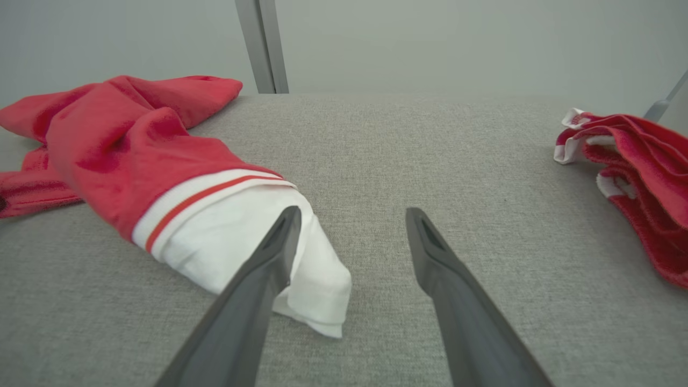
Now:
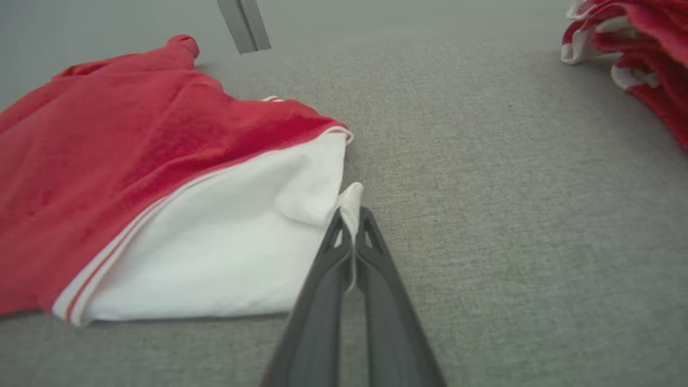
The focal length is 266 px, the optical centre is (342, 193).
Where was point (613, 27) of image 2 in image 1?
[601, 142]
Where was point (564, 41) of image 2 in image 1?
[558, 142]
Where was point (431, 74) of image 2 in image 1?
[437, 155]
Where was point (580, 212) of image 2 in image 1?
[558, 318]
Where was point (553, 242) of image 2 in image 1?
[532, 345]
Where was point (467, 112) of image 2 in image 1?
[467, 200]
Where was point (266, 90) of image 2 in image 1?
[285, 144]
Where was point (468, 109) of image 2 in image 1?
[467, 198]
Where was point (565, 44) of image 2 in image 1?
[558, 145]
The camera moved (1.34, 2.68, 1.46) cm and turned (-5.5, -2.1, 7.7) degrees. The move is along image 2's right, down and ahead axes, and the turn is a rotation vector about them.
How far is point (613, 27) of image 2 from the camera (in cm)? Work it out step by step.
Match in image 1: (601, 142)
Lens distortion: too large to triangulate
Depth ≈ 15.6 cm
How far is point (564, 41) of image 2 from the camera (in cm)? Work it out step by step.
Match in image 1: (558, 142)
Lens distortion: too large to triangulate
Depth ≈ 19.0 cm
